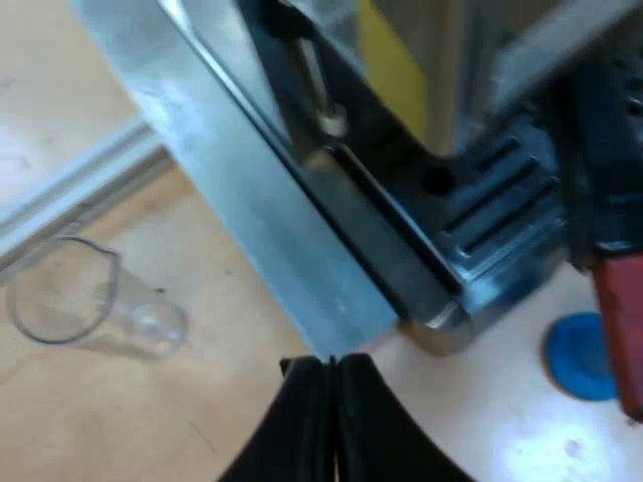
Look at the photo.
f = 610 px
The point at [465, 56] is 267 millimeters above the table.
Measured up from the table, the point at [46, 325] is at 107 millimeters.
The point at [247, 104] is 51 millimeters above the table.
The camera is 380 millimeters above the table.
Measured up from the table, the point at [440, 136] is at 235 millimeters.
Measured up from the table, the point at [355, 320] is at 51 millimeters.
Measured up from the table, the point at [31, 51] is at 0 millimeters.
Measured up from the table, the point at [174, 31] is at 51 millimeters.
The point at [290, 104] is 104 millimeters above the table.
